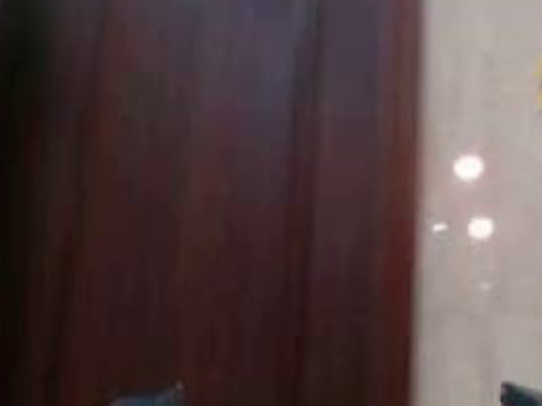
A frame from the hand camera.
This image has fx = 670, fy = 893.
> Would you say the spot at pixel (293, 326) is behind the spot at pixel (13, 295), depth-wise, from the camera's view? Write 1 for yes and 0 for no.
0
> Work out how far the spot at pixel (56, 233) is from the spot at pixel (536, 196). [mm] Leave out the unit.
779
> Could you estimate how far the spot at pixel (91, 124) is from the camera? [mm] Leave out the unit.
1190
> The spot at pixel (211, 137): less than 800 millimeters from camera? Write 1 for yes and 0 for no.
0
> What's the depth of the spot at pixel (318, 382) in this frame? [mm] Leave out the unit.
984
